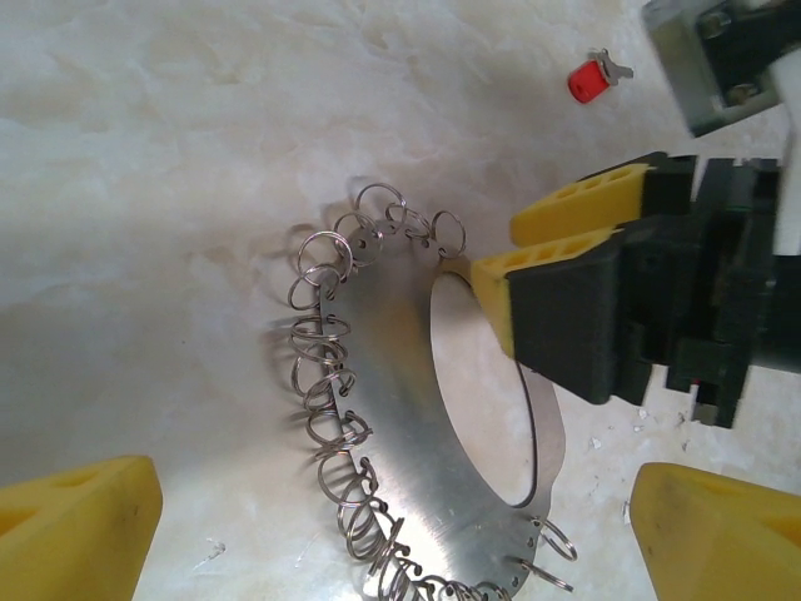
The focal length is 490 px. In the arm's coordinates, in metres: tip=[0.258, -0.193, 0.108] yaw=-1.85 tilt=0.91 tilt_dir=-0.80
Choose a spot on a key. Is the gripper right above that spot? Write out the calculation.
Key: pixel (586, 80)
Spot straight below the gripper: (249, 471)
Gap right in the image ≈ 0.203 m
Gap up in the image ≈ 0.251 m
Image right, in the arm's axes = (cos(yaw), sin(yaw)) = (cos(-1.85), sin(-1.85)) = (-0.276, -0.961)
Image up, in the arm's axes = (-sin(yaw), cos(yaw)) = (0.961, -0.276)
Move = gap right × image right + gap up × image up = 0.203 × (-0.276, -0.961) + 0.251 × (0.961, -0.276) = (0.185, -0.264) m
Target = tip + move = (0.258, -0.193) + (0.185, -0.264) = (0.443, -0.457) m
Length of the move = √(0.185² + (-0.264)²) = 0.322 m
Lined up (within 0.02 m)? 0.322 ≥ 0.02, so no
